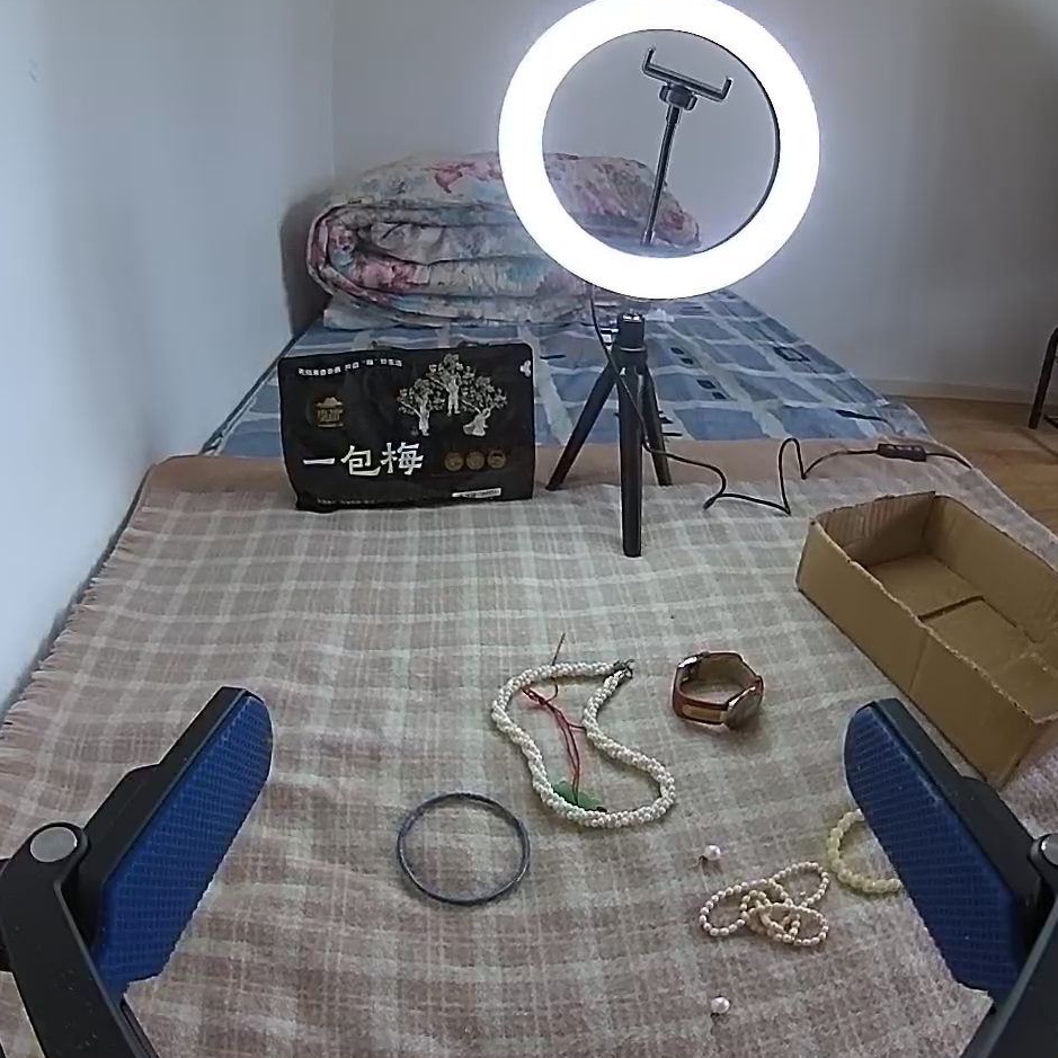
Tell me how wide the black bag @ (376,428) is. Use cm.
14.5 cm
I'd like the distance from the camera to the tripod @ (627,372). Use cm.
59.4 cm
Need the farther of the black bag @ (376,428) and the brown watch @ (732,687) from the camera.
the black bag
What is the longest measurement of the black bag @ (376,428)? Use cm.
23.5 cm
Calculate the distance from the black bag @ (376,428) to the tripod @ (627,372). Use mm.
231 mm
